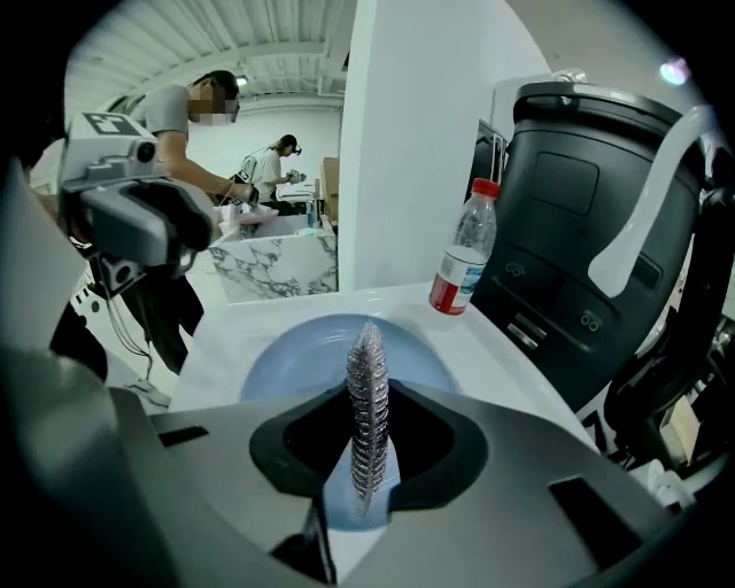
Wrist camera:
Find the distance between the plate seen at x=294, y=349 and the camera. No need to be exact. About 21 centimetres.
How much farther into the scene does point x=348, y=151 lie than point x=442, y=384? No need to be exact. About 9 centimetres.
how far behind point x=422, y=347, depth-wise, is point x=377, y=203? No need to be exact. About 4 centimetres.
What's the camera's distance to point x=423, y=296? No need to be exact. About 34 centimetres.
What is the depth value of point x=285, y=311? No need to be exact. About 27 centimetres.
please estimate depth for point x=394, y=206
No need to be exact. About 30 centimetres.
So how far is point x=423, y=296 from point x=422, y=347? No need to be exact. About 12 centimetres.
